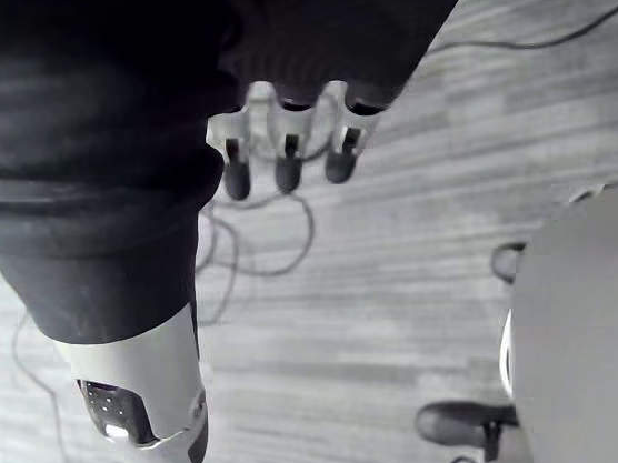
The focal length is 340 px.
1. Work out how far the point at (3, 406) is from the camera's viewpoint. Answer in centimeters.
About 108.3 cm
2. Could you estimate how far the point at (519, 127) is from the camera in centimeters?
About 61.1 cm
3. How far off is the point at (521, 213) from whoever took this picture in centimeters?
About 58.8 cm
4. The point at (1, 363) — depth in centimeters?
About 111.9 cm
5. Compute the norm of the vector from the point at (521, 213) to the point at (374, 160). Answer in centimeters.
About 27.6 cm
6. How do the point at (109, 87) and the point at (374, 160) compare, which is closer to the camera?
The point at (109, 87)
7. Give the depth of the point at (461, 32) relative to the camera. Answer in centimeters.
About 66.1 cm
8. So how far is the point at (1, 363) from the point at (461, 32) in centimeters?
About 169.0 cm
